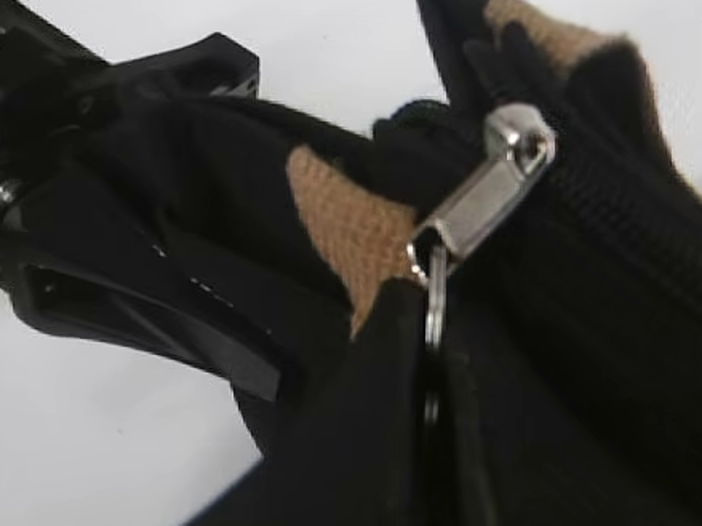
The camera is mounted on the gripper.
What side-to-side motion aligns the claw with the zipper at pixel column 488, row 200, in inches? right 0.3
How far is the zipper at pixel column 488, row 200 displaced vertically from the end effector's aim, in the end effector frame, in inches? up 1.1
